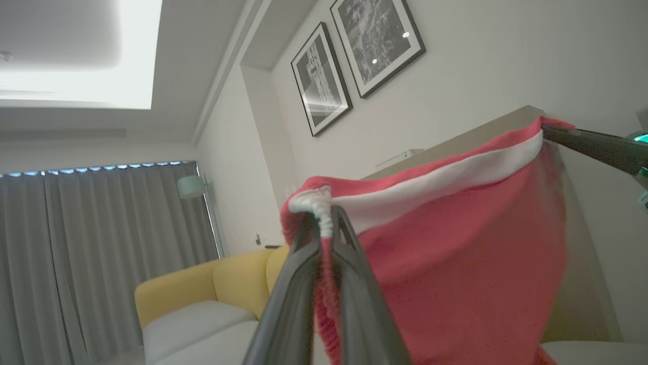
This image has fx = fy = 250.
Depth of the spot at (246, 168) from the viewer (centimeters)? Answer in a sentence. Looking through the camera, the spot at (246, 168) is about 220.3cm away.
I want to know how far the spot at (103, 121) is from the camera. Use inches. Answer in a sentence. The spot at (103, 121) sits 98.8in from the camera.
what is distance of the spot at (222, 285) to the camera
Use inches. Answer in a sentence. Seen from the camera, the spot at (222, 285) lies at a depth of 83.2in.
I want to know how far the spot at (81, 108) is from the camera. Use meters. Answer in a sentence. The camera sees the spot at (81, 108) at a depth of 2.219m.
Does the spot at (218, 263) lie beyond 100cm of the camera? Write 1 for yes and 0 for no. 1
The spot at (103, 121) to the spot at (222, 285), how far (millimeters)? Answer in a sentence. The 3D distance between the spot at (103, 121) and the spot at (222, 285) comes to 2163mm.
